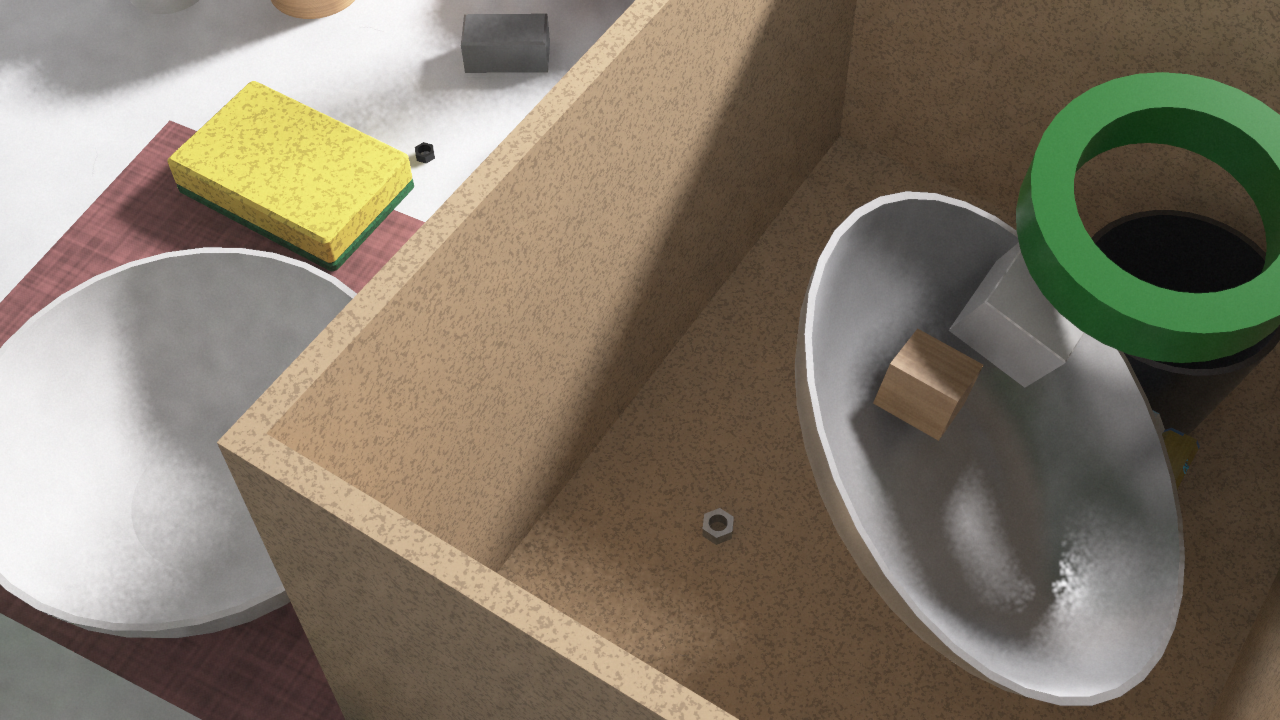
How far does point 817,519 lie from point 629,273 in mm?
139

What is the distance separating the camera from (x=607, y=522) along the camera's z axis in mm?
676

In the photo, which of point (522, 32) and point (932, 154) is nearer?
point (932, 154)

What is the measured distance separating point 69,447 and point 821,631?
1.114 ft

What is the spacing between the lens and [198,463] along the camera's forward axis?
0.696 metres

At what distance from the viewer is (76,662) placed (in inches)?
25.45

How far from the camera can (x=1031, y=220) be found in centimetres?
54.5

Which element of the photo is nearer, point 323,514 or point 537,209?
point 323,514

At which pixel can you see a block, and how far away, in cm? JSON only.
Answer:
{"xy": [927, 384], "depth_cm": 54.2}

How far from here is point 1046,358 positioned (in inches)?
21.97

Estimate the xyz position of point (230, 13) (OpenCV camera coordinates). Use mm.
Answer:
(-232, -196, 872)

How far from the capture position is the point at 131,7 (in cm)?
87.6

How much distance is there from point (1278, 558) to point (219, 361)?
1.568ft

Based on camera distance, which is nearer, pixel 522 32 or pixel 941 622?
pixel 941 622

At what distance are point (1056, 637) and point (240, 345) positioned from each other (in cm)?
38.4

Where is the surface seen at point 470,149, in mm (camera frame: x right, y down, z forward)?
(-89, -110, 809)

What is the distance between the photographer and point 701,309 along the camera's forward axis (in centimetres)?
73.9

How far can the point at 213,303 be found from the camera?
0.704 metres
